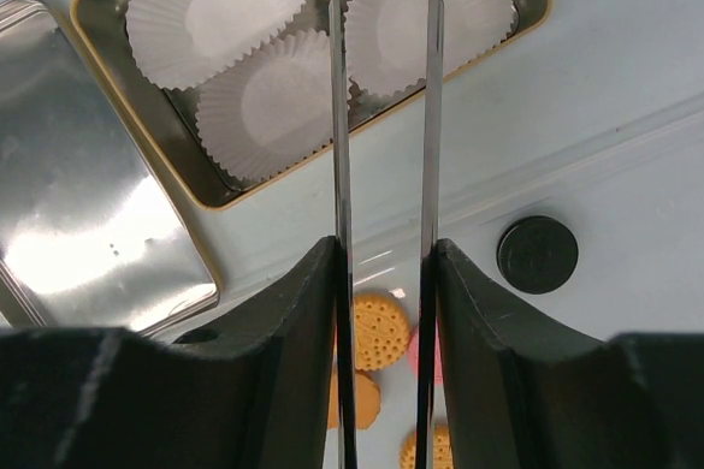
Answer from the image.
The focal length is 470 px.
Q: Which lateral direction in the image, right or left, should the shiny metal lid at pixel (x=100, y=251) be shifted to align with the gripper?
A: right
Q: Is a rightward move of the gold-rimmed rectangular metal tin at pixel (x=159, y=113) required to bring it in line with the stationary gripper? Reply YES or NO.
A: YES
Q: Does the shiny metal lid at pixel (x=100, y=251) need to move down or up in the image so that it reaches the gold-rimmed rectangular metal tin at pixel (x=159, y=113)?
A: up
